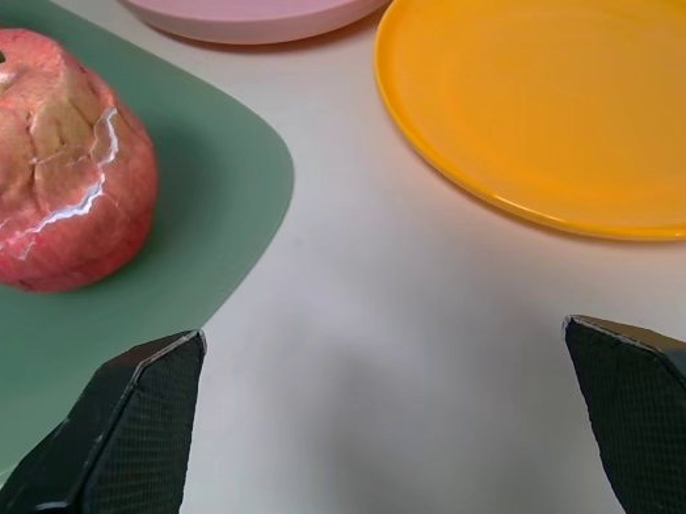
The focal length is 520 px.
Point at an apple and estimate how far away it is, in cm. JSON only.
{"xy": [38, 164], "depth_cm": 14.2}
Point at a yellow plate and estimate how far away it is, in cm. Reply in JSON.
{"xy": [592, 117], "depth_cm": 23.0}
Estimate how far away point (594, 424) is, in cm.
9.0
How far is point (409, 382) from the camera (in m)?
0.173
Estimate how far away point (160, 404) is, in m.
0.077
